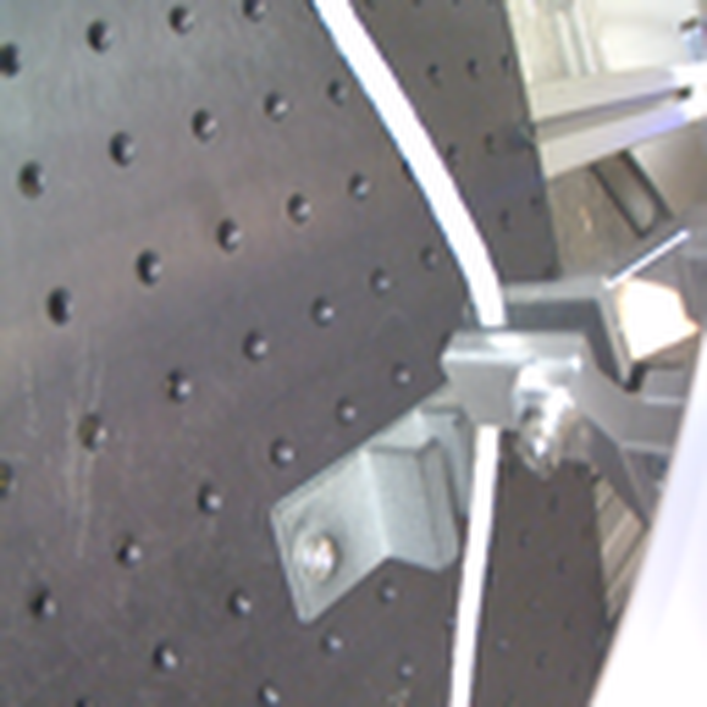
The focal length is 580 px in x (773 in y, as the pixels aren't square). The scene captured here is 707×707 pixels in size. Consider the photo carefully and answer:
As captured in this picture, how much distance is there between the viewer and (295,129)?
17.4cm

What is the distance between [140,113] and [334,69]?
0.07 meters

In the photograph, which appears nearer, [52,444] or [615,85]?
[52,444]

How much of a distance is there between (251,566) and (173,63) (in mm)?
109

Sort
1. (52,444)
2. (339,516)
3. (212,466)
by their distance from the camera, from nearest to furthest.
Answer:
(52,444) → (212,466) → (339,516)

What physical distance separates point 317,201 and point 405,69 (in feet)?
0.19

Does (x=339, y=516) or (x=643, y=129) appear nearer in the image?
(x=339, y=516)

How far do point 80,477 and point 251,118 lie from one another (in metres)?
0.09

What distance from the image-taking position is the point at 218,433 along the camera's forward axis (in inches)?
6.13

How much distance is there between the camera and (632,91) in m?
0.35

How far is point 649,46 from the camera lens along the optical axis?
2.282 feet

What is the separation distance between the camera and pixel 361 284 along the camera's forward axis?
0.19 meters

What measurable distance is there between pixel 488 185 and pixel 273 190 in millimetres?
102

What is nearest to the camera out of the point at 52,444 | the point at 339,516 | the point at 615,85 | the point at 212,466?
the point at 52,444

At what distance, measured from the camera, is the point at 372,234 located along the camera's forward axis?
191 mm

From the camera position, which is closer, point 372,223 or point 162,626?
point 162,626

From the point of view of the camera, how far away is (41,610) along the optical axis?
126mm

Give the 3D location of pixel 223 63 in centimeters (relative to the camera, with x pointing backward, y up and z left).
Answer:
(-15.9, 6.3, 3.6)

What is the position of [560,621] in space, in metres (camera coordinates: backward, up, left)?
(-0.257, -0.098, -0.102)

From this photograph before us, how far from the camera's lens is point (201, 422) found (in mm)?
153

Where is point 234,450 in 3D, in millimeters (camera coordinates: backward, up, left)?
(-159, -20, 32)

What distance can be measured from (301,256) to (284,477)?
0.05 meters

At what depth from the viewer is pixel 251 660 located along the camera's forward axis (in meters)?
0.16
